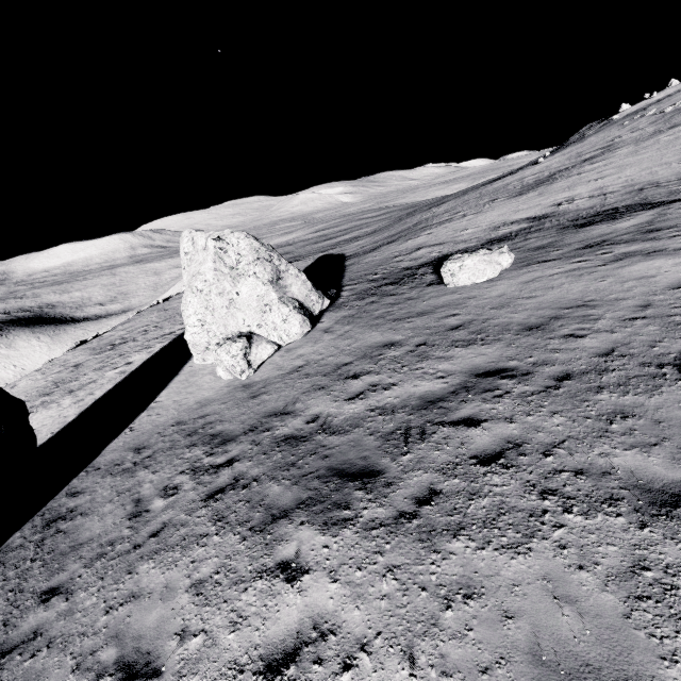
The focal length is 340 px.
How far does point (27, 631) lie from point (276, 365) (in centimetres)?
938

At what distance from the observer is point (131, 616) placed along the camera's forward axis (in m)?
5.64

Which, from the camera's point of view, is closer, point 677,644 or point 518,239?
point 677,644

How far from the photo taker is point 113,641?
5383 millimetres

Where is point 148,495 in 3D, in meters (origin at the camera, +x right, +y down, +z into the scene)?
(-5.01, 4.04, 8.88)

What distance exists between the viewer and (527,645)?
352 cm

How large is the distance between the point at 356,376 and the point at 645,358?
666 cm

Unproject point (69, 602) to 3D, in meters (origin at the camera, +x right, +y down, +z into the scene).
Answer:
(-5.26, 5.10, 6.62)

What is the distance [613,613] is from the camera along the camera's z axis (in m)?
3.55

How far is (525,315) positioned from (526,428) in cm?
527

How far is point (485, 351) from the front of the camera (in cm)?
904

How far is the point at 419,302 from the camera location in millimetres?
14430

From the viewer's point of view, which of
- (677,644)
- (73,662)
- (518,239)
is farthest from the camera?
(518,239)

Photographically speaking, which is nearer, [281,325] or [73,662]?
[73,662]

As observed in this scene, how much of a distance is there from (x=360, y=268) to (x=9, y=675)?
24499mm

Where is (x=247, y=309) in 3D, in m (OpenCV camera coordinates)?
(-3.95, -1.33, 14.45)

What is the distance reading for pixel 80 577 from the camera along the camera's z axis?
7172mm

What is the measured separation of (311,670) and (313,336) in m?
12.0

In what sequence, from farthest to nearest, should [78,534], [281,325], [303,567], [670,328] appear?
[281,325] → [78,534] → [670,328] → [303,567]

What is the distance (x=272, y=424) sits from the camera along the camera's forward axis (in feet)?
31.3

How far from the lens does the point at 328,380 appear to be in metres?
10.8

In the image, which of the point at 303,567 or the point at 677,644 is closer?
the point at 677,644

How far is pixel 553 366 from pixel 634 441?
2.50 m
